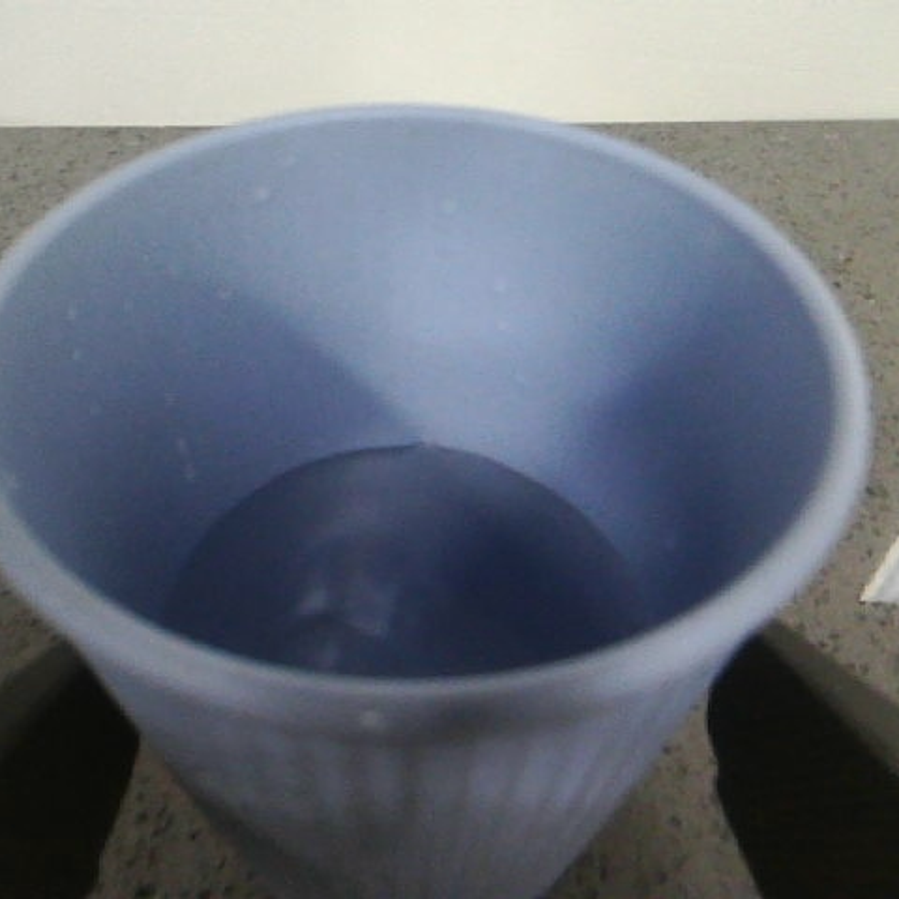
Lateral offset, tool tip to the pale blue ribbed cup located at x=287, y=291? left by 2.1 centimeters
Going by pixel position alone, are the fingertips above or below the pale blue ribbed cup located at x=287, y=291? below
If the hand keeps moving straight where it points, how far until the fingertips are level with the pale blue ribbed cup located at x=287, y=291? 1.5 centimeters
